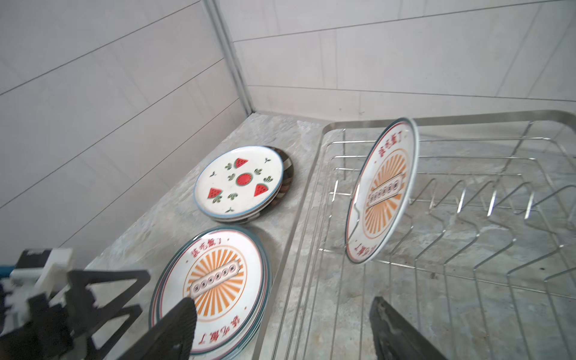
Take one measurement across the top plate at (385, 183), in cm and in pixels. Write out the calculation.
Actual size ≈ 16.7 cm
Opposite edges: (361, 262), (404, 118)
Size in pixels = √((404 − 361)² + (262 − 118)²) = 150 px
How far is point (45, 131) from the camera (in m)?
0.403
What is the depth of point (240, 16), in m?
0.542
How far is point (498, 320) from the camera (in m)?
0.232
